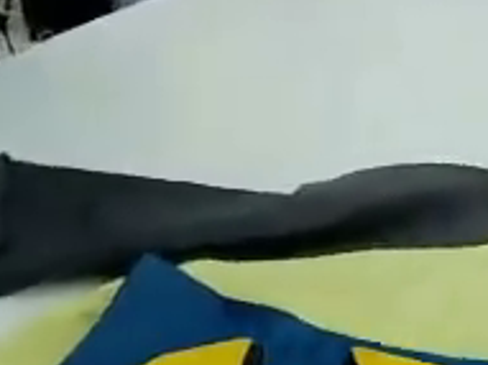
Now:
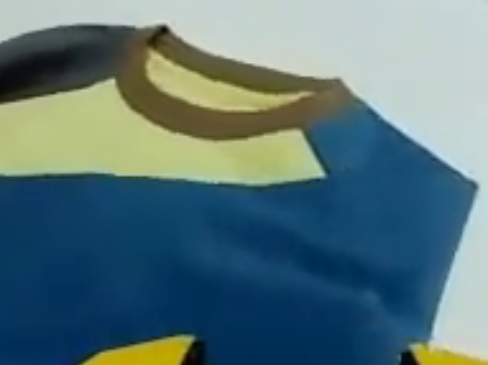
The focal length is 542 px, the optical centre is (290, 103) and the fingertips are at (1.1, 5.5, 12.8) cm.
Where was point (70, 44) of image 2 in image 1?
[455, 188]
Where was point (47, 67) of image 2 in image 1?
[432, 213]
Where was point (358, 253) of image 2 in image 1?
out of view
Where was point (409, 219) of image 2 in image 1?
out of view
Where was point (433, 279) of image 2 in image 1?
out of view
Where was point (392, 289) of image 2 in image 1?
out of view
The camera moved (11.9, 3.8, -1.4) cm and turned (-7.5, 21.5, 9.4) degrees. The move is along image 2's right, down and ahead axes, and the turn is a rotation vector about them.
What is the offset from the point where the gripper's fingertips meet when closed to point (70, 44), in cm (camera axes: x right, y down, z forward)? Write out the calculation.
In image 1: (455, 188)
Lens distortion: too large to triangulate
Estimated depth: about 31.5 cm
Right of the camera: about -13.7 cm
Down from the camera: about -3.7 cm
From the fingertips = (right, down, depth) - fingertips = (-13.7, -3.7, 31.5) - (1.1, 5.5, 12.8) = (-14.8, -9.2, 18.7) cm
Would closing now pinch that exact spot? no
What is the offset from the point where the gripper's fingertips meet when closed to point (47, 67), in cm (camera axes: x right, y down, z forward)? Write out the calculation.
In image 1: (432, 213)
Lens distortion: too large to triangulate
Estimated depth: about 30.2 cm
Right of the camera: about -14.6 cm
Down from the camera: about -2.2 cm
From the fingertips = (right, down, depth) - fingertips = (-14.6, -2.2, 30.2) - (1.1, 5.5, 12.8) = (-15.7, -7.7, 17.4) cm
Would closing now pinch that exact spot? no
